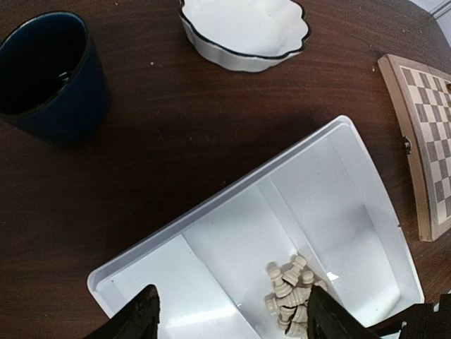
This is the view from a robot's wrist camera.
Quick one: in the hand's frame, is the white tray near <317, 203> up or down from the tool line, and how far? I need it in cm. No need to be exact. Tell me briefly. Go 3 cm down.
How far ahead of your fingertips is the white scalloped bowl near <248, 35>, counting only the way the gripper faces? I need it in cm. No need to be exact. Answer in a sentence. The axial distance from the jaws to the white scalloped bowl near <248, 35> is 22 cm.
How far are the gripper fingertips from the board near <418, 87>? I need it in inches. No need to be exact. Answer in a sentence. The gap from the gripper tips to the board near <418, 87> is around 16 in.
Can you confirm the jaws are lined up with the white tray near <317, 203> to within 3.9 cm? no
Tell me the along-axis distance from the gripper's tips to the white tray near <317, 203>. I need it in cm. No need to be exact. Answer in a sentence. The along-axis distance from the fingertips to the white tray near <317, 203> works out to 14 cm.
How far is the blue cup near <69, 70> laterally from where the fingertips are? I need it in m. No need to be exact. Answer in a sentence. The lateral offset of the blue cup near <69, 70> from the gripper fingertips is 0.16 m to the left.
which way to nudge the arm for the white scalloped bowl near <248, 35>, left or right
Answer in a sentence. For alignment with the white scalloped bowl near <248, 35>, the direction of travel is right.
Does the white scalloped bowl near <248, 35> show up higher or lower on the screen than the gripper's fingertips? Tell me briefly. The white scalloped bowl near <248, 35> is higher in the camera image.
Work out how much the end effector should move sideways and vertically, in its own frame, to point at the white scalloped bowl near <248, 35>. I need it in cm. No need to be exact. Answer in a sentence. The gripper should go 2 cm to the right and 13 cm up.
